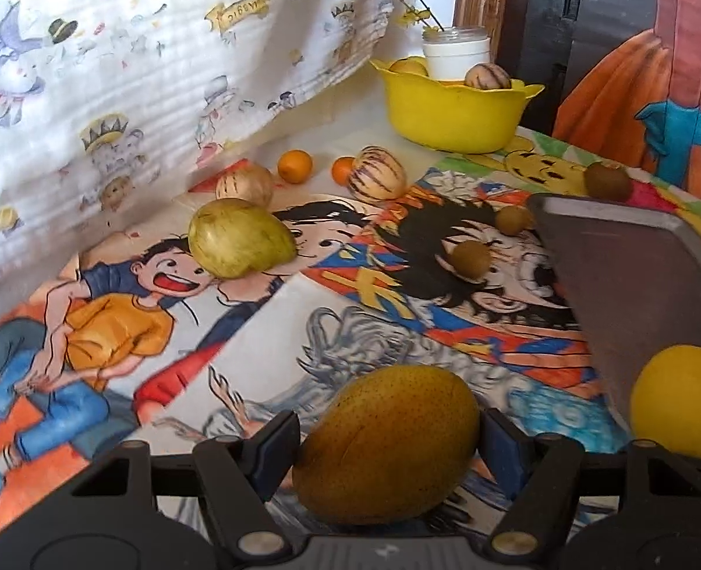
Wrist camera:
Is point (292, 505) nearer to the camera than the brownish-yellow oval mango at (387, 448), or the other way round?
Answer:
The closer one is the brownish-yellow oval mango at (387, 448).
What's the depth to point (500, 218)?
Answer:
The depth is 349 millimetres.
For this image, determine the depth of point (145, 496).
Answer:
72 millimetres from the camera.
